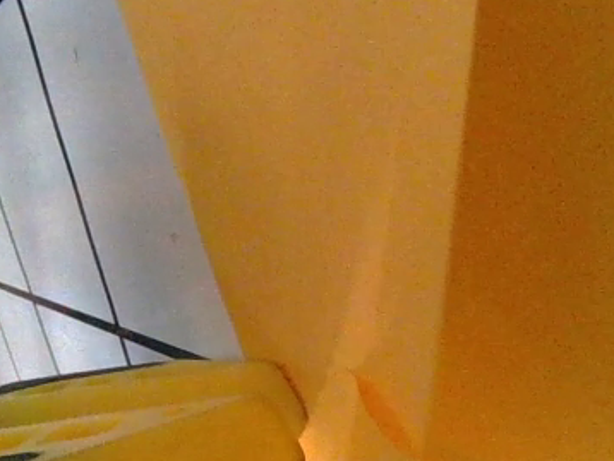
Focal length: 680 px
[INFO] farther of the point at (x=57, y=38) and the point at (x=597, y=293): The point at (x=57, y=38).
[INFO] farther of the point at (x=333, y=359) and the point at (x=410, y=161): The point at (x=333, y=359).
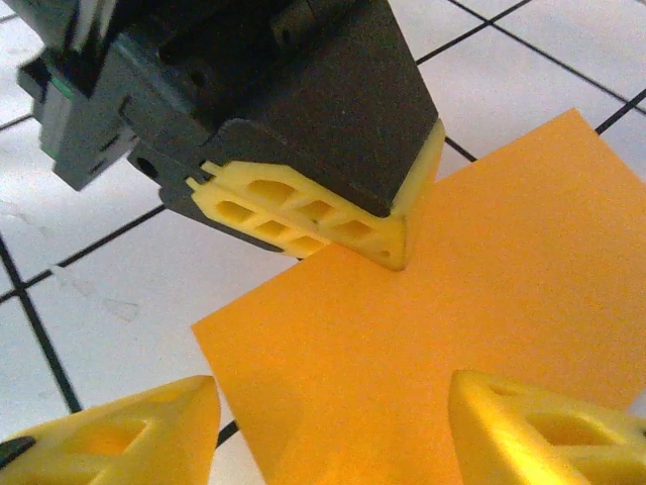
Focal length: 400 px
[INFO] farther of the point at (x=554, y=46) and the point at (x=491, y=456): The point at (x=554, y=46).
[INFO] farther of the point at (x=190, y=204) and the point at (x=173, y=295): The point at (x=173, y=295).
